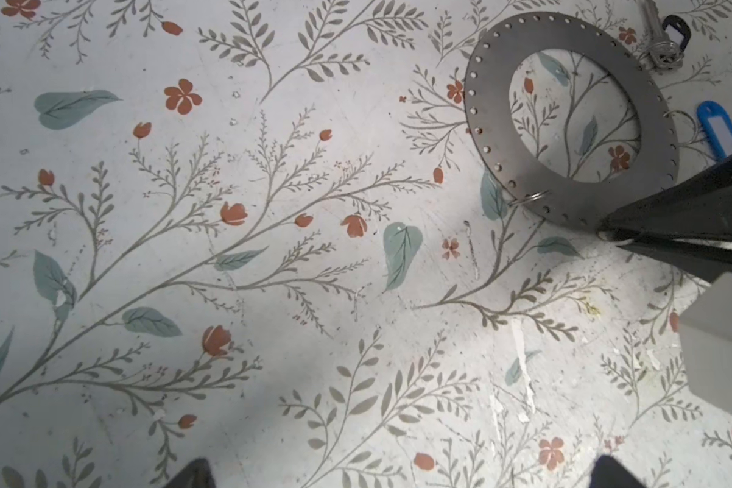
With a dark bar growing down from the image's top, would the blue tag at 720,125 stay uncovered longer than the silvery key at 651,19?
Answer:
yes
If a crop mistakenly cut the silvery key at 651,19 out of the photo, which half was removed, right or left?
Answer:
right
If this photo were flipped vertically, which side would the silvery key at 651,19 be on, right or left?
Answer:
right
